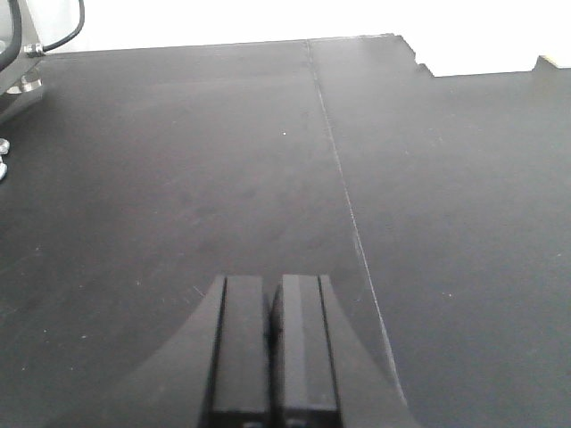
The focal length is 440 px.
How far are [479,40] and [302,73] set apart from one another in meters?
0.235

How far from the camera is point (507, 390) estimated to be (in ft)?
0.797

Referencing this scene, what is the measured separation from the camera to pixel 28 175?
44.4 centimetres

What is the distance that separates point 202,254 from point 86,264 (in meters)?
0.087

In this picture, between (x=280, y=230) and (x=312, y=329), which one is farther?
(x=280, y=230)

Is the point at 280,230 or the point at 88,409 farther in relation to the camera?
the point at 280,230

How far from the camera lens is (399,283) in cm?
30.4

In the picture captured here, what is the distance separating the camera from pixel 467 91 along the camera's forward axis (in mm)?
553

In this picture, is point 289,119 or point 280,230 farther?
point 289,119

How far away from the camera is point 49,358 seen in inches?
10.60

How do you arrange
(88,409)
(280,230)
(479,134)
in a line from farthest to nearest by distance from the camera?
1. (479,134)
2. (280,230)
3. (88,409)

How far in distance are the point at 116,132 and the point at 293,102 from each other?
21.8 centimetres

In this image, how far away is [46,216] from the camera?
0.386 m

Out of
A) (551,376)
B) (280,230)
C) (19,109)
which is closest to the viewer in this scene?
(551,376)

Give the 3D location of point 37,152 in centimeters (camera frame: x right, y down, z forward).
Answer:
(-25.9, -4.5, 48.2)

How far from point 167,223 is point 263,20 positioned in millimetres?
488

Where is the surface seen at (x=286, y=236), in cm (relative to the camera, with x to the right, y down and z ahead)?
(0.9, 3.4, 35.0)

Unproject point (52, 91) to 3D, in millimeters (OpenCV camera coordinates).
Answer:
(-312, -144, 621)

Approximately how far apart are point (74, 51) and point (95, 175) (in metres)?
0.401

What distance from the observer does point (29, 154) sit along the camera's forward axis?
47.8cm

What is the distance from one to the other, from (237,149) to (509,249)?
27.2 cm

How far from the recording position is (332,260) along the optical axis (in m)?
0.325

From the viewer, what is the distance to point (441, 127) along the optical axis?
0.480m
